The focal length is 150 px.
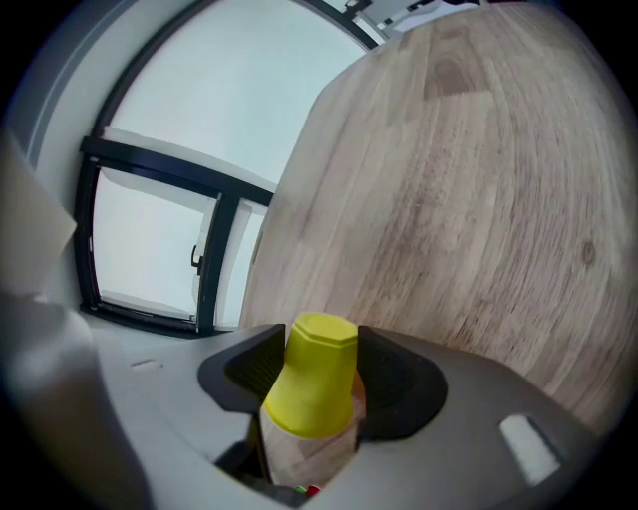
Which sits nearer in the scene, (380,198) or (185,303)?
(380,198)

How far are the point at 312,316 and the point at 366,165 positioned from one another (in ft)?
0.557

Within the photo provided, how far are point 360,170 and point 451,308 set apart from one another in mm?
167

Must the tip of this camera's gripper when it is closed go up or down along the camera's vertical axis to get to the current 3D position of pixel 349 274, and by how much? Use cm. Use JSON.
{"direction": "up", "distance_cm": 3.0}

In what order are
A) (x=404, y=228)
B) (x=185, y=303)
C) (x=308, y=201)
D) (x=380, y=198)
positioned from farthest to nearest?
(x=185, y=303), (x=308, y=201), (x=380, y=198), (x=404, y=228)

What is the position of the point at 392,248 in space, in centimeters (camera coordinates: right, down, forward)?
(5.9, -0.3, 11.8)

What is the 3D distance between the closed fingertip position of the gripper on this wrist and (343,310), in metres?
0.048

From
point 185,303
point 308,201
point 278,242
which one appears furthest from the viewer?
point 185,303

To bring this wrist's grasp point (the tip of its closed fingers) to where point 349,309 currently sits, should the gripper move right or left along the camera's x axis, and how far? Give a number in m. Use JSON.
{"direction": "right", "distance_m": 0.034}

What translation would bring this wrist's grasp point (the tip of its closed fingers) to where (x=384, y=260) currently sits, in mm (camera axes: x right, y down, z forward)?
(60, -46, 15)

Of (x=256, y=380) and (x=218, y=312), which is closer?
(x=256, y=380)

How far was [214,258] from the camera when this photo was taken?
0.689m

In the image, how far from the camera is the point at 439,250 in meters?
0.088

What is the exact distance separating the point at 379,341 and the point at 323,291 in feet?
0.360

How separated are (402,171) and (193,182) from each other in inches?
30.81

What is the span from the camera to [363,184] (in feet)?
0.521

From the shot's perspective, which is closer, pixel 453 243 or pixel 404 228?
pixel 453 243

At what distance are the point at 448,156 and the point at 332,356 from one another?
0.553ft

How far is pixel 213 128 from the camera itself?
1.630 feet

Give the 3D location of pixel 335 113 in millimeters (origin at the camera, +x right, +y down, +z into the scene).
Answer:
(31, -309, 262)

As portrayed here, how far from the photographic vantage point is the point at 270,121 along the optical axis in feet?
1.993

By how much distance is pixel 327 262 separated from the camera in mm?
181

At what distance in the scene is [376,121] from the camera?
15.8 cm

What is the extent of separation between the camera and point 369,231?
14.0 centimetres

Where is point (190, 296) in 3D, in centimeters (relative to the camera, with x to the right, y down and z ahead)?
(-79.4, 27.1, 72.6)

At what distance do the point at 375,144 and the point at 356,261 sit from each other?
0.143 m

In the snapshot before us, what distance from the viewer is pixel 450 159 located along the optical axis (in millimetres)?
86
